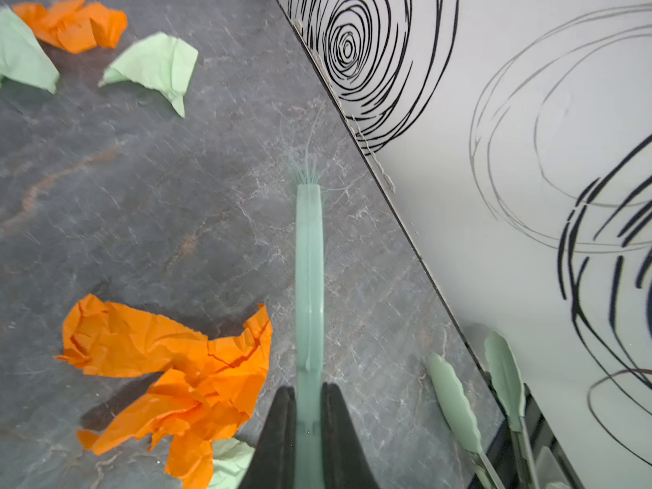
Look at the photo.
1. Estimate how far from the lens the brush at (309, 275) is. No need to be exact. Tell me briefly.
Roughly 9 cm.
